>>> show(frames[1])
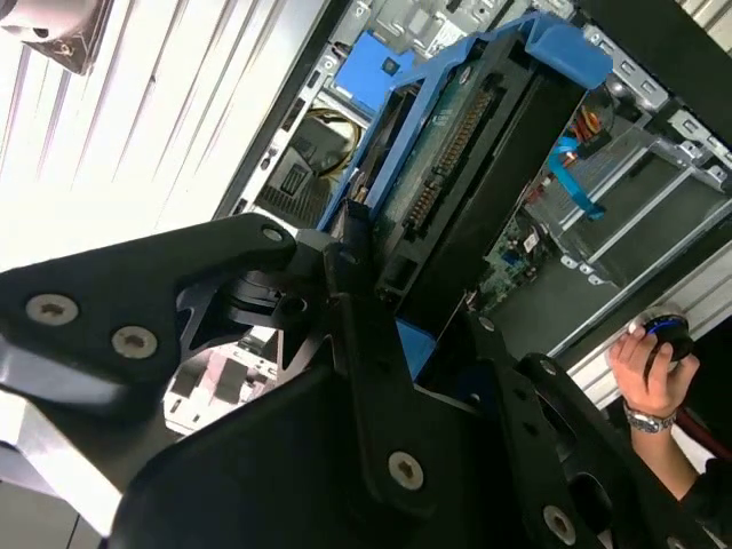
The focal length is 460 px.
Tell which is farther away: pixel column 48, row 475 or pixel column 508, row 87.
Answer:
pixel column 508, row 87
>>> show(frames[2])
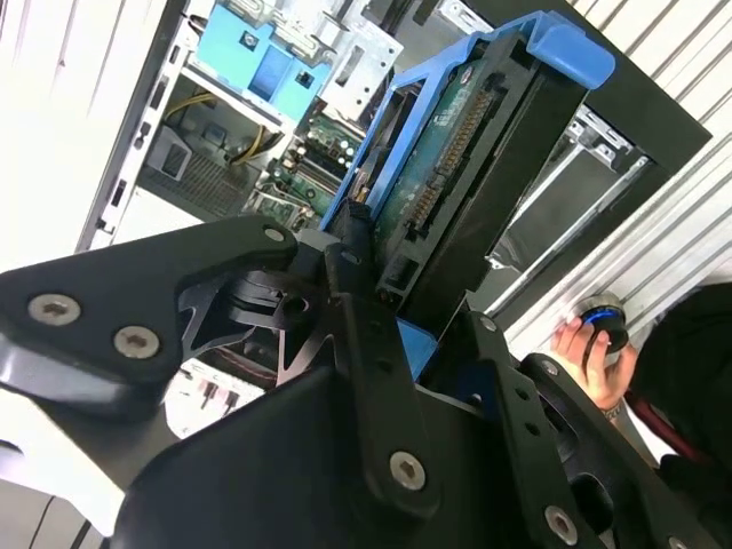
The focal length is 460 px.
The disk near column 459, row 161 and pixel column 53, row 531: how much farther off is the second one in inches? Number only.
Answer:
44.5
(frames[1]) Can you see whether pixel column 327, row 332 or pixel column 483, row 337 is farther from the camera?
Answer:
pixel column 483, row 337
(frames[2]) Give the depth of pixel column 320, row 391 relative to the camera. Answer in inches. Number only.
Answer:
3.1
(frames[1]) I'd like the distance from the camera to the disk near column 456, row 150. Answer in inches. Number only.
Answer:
4.5
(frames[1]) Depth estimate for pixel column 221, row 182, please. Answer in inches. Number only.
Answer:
13.8
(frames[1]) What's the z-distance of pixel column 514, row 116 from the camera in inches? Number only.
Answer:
4.2
